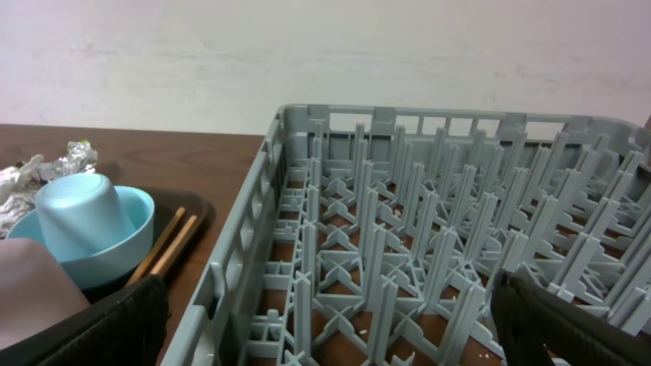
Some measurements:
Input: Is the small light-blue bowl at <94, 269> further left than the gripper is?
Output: Yes.
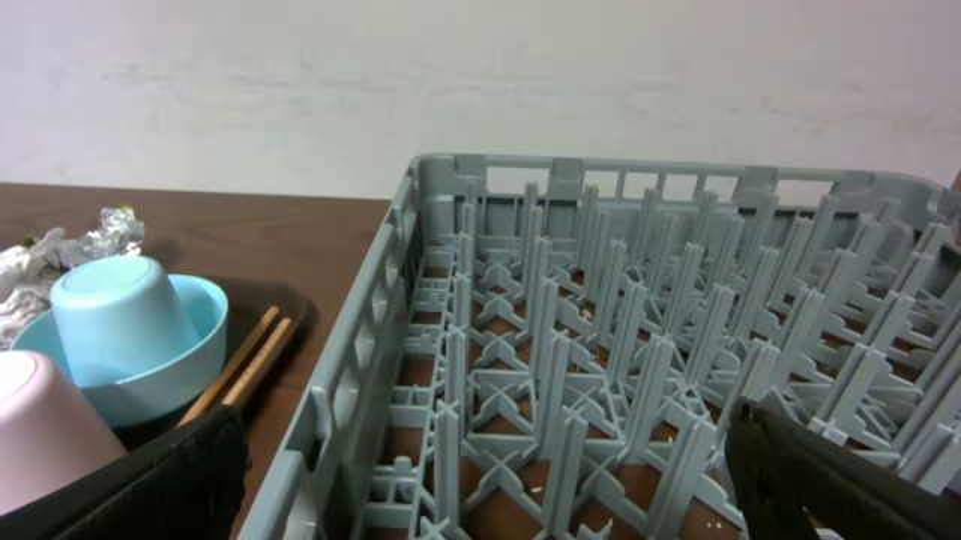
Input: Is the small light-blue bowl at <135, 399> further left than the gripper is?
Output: Yes.
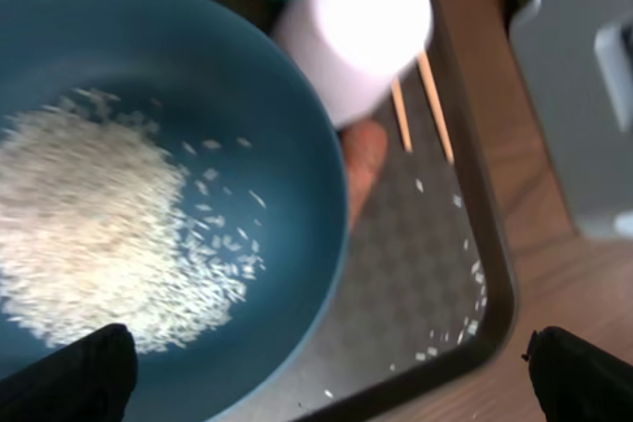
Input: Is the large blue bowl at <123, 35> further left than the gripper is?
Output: Yes.
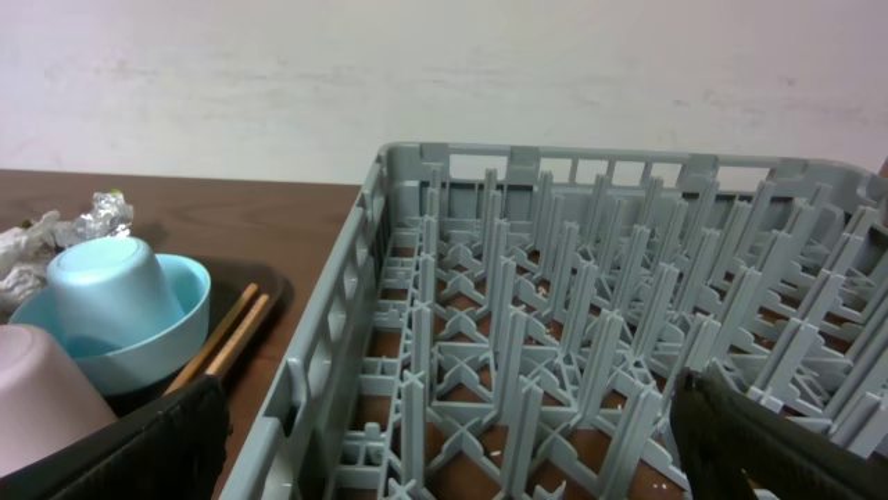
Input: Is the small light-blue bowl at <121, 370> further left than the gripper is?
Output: Yes.
